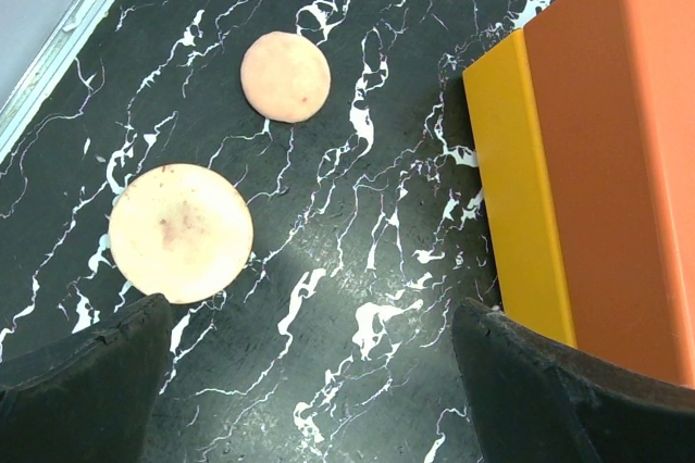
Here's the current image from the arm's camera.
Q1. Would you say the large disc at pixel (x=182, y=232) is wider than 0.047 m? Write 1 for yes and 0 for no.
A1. 1

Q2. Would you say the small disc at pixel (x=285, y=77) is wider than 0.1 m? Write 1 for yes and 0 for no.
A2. 0

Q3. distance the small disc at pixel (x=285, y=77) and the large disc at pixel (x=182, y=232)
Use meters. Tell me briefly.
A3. Around 0.119 m.

